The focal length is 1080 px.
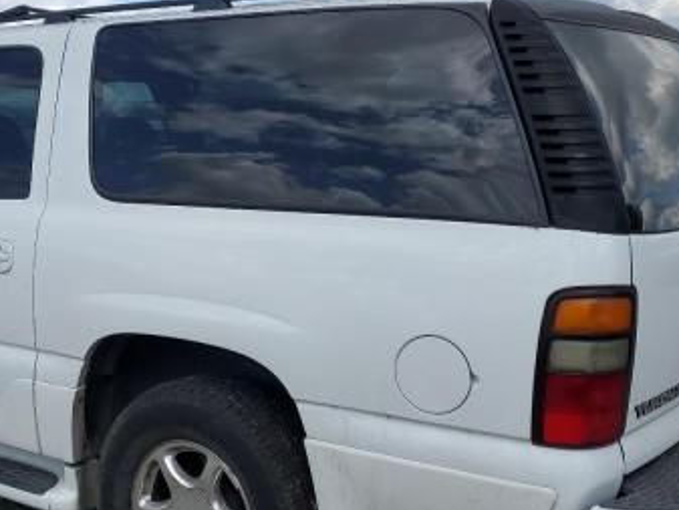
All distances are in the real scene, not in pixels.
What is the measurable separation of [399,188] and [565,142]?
43cm

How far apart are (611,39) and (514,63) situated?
0.48m

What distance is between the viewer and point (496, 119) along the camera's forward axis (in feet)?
9.16

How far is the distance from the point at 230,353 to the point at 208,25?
1.02m

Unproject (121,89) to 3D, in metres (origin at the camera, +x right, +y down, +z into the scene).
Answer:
(-0.70, -0.53, 3.47)

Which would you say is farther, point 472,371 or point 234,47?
point 234,47

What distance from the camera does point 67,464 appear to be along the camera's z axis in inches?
138

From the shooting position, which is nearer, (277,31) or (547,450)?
(547,450)

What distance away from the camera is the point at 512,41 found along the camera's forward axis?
2835mm

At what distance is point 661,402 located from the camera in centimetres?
295

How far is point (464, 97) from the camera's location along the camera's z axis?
2847mm

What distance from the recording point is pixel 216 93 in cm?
326

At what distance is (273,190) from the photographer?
3.07m

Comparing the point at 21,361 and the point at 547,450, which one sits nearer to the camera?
the point at 547,450

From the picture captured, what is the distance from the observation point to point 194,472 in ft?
11.0

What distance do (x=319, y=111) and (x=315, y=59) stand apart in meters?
0.16

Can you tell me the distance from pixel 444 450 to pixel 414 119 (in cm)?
86

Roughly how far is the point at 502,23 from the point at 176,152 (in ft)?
3.43

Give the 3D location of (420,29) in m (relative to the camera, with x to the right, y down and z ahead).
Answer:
(0.21, -0.60, 2.96)

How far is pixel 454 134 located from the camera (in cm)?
283

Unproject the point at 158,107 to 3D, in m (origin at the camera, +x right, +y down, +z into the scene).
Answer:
(-0.57, -0.46, 3.39)
